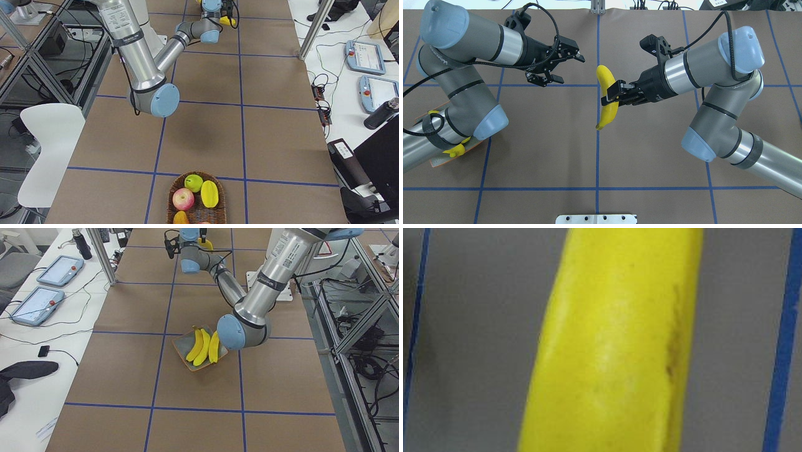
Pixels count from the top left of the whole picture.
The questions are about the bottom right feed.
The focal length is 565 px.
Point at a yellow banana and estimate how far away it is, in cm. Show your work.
Location: (612, 374)
Edge pixels: (540, 336), (690, 355)
Size in the image = √((690 − 540)² + (355 − 336)²) = 151 px
True size ≈ 3.9 cm
Depth = focal length × true size ÷ size in the image = 565 × 3.9 ÷ 151 = 14.6 cm
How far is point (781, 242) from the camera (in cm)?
37.8
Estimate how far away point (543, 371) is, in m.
0.15
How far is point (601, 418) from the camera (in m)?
0.13
